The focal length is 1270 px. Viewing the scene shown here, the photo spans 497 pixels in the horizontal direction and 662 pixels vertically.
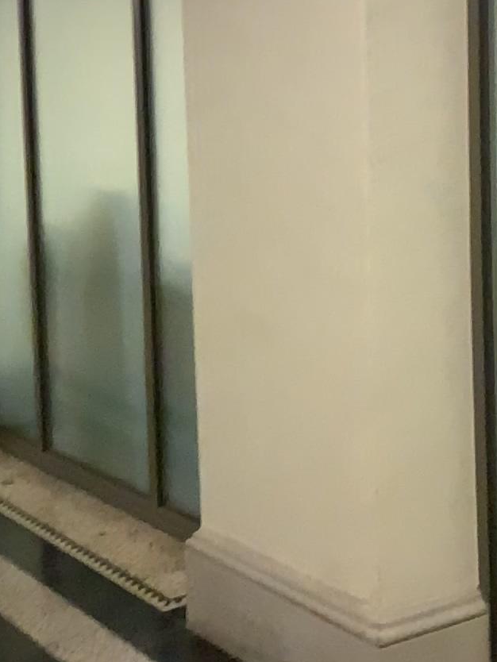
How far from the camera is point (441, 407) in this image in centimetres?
312

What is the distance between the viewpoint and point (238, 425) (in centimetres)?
351

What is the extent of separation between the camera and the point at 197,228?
3.58 meters

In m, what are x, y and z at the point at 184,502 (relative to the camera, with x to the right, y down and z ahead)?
(-0.23, 0.61, 4.62)

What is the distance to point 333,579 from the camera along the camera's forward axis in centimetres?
325

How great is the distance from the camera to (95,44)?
15.6 ft

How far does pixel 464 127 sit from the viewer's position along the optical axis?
10.2ft

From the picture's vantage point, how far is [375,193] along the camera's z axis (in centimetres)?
299

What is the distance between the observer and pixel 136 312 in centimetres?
465

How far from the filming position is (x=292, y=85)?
312 cm
